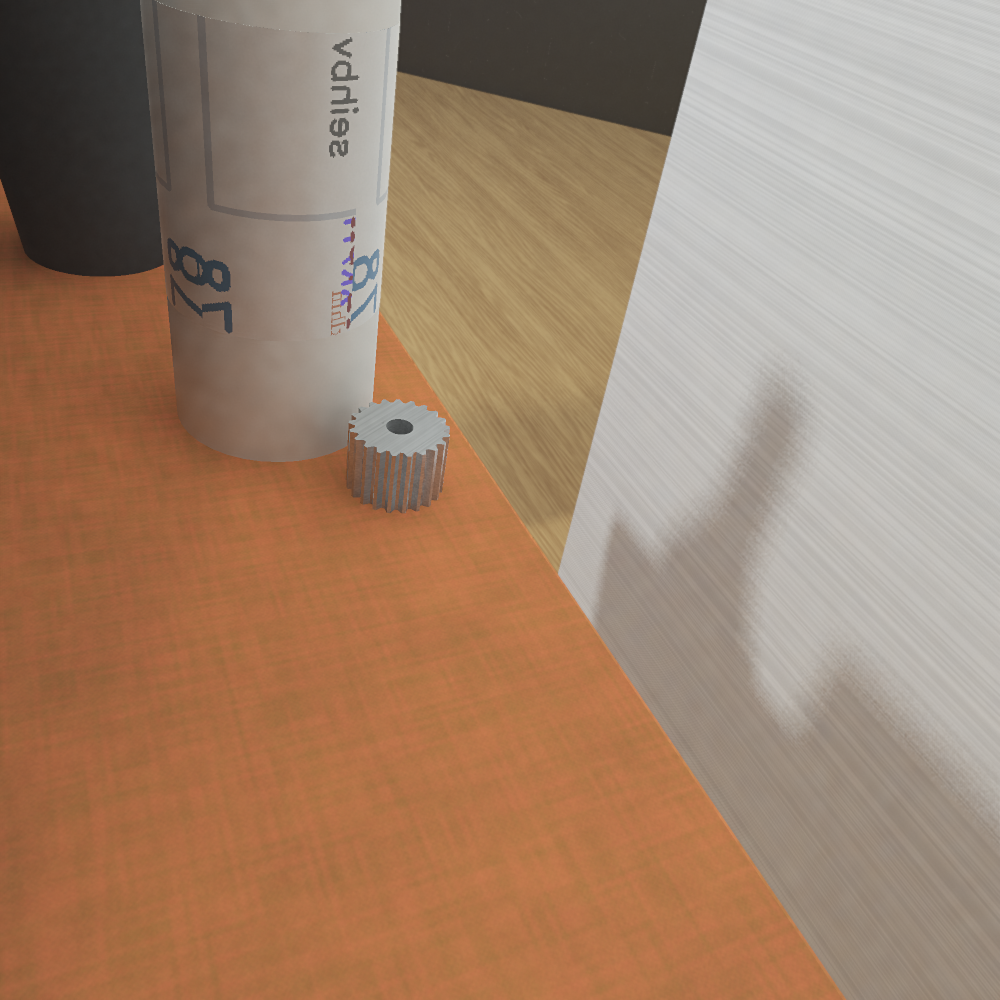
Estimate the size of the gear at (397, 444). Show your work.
True size ≈ 3.2 cm
Opposite edges: (393, 509), (401, 401)
Apparent size = √((401 − 393)² + (509 − 401)²) = 108 px
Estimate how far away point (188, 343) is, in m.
0.242
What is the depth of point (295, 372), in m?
0.242
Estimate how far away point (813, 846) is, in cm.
67.7
